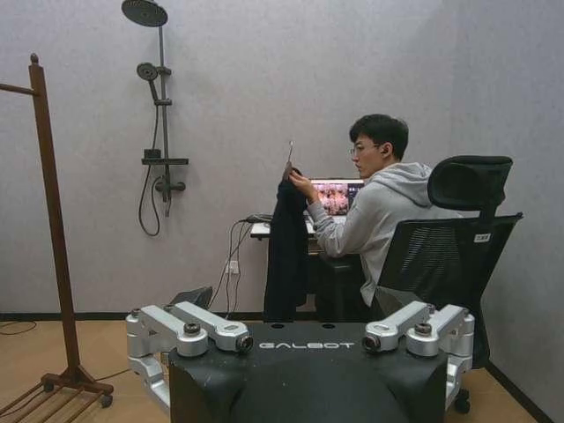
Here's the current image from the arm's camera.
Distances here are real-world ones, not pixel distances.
Measured point to point, the spot at pixel column 124, row 124 and the spot at pixel column 233, row 62 are 0.80 m apart.
Seen from the camera, the spot at pixel column 124, row 124 lies at a depth of 2.19 m.
The spot at pixel column 107, row 237 lies at roughly 2.31 m from the camera.
In this image, the depth of the spot at pixel column 267, row 83 is roughly 2.14 m.
From where the picture was taken, the spot at pixel column 430, row 133 is about 2.17 m away.
Along the camera's viewing axis, the spot at pixel column 107, row 48 is 2.12 m out.
From the viewpoint of this photo, the spot at pixel column 401, row 17 is 2.06 m away.
The range from the camera to the spot at pixel column 233, row 62 is 2.12 m.
